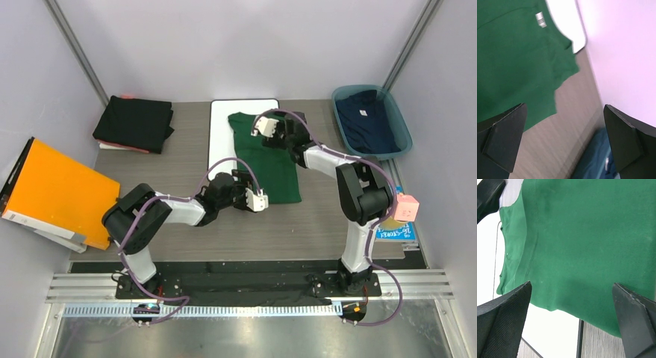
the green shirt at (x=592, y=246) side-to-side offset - 2.2 cm right
